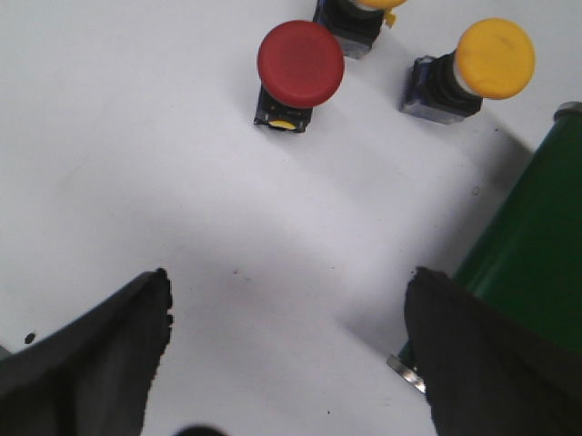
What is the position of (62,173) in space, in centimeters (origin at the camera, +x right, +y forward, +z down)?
(-12.7, 24.9, -1.4)

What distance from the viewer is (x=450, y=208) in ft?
0.918

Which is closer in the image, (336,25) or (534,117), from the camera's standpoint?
(336,25)

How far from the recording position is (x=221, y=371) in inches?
10.06

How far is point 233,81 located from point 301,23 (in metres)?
0.079

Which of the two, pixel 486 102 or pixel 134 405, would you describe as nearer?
pixel 134 405

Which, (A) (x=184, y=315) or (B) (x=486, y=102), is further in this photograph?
(B) (x=486, y=102)

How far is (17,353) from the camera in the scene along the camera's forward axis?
7.4cm

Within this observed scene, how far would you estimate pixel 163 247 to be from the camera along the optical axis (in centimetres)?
25.4

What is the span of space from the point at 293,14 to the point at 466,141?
0.439 feet

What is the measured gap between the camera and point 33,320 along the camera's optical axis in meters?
0.243

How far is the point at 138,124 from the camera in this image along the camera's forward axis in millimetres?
256

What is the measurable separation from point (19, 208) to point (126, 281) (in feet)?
0.228

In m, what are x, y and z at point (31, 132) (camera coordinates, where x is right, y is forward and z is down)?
(-0.143, 0.248, -0.036)

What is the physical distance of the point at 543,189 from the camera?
0.702ft

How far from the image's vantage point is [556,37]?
0.297 metres

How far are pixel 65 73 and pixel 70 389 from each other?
0.227 metres
